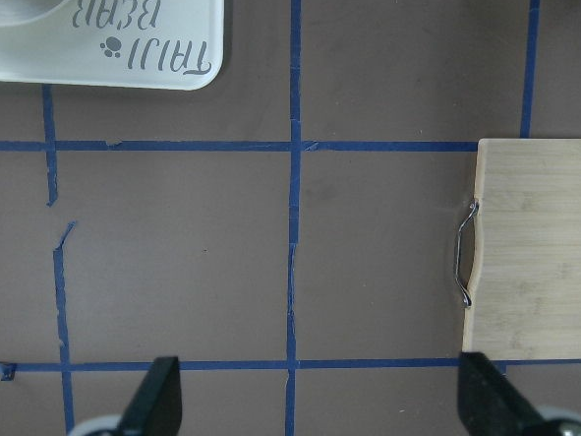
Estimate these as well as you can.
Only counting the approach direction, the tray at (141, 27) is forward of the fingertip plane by twelve inches.
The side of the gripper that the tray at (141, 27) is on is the left.
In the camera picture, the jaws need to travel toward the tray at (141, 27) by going up.
